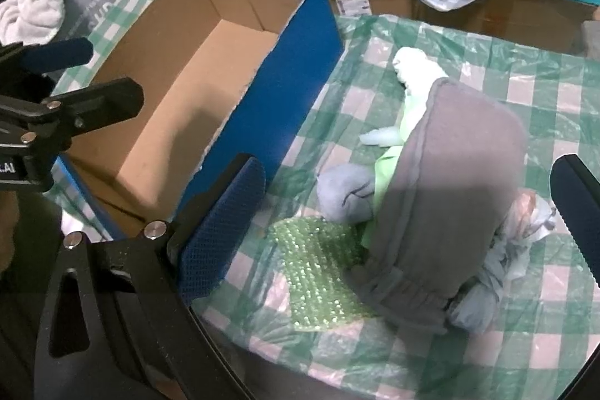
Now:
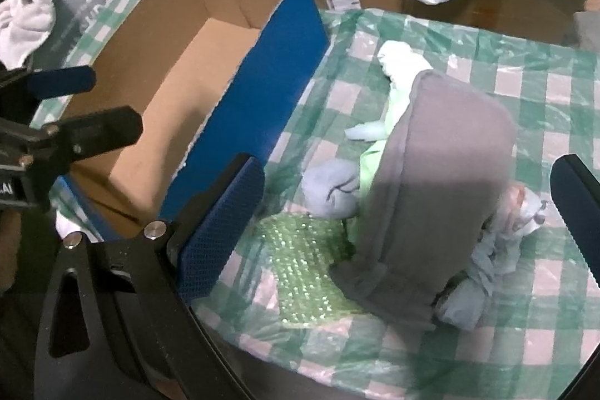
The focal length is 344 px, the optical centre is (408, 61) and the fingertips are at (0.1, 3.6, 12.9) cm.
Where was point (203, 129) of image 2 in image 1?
[220, 133]
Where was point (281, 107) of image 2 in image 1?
[295, 111]
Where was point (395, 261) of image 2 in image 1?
[409, 266]
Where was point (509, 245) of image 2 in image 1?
[520, 251]
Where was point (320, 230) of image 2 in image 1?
[333, 234]
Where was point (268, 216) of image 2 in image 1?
[281, 220]
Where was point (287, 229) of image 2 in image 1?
[301, 233]
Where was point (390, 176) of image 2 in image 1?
[405, 182]
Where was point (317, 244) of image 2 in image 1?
[330, 248]
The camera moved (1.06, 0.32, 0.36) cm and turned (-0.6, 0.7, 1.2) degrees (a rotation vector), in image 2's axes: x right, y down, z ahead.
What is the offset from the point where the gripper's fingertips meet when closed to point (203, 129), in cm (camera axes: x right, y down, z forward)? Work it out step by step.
Match in image 1: (220, 133)
Lens distortion: too large to triangulate
Estimated depth ≈ 21.8 cm
Right of the camera ≈ -15.2 cm
Down from the camera ≈ 5.1 cm
From the fingertips = (right, down, depth) - fingertips = (-15.2, 5.1, 21.8) - (0.1, 3.6, 12.9) = (-15.3, 1.5, 8.9) cm
Would the fingertips close on that exact spot? no
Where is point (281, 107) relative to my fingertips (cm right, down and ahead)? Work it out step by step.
Match in image 1: (295, 111)
Lens distortion: too large to triangulate
Estimated depth ≈ 32.7 cm
Right of the camera ≈ -12.8 cm
Down from the camera ≈ 4.7 cm
From the fingertips = (right, down, depth) - fingertips = (-12.8, 4.7, 32.7) - (0.1, 3.6, 12.9) = (-12.9, 1.1, 19.8) cm
Would the fingertips close on that exact spot? no
